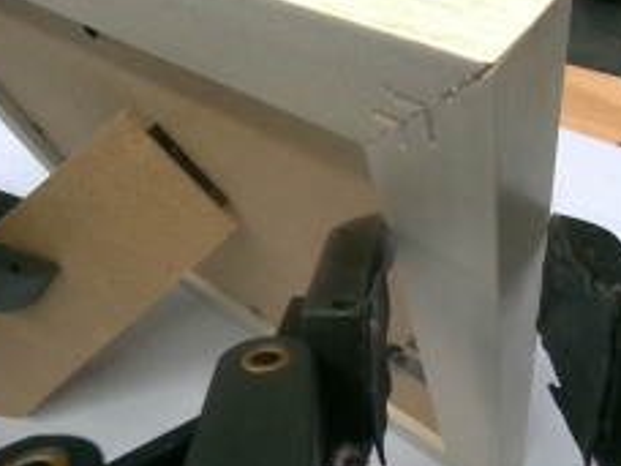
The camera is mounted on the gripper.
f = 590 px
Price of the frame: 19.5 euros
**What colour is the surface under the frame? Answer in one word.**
White

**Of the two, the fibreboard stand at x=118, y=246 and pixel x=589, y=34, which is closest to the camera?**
the fibreboard stand at x=118, y=246

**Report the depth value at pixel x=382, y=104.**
approx. 8.3 cm

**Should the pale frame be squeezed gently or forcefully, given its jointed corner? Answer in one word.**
Gently

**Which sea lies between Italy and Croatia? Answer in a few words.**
The Adriatic Sea

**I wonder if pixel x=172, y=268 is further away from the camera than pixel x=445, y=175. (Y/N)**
Y

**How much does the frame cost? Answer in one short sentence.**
The frame costs 19.5 euros.

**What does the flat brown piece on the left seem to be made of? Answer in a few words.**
Brown fibreboard

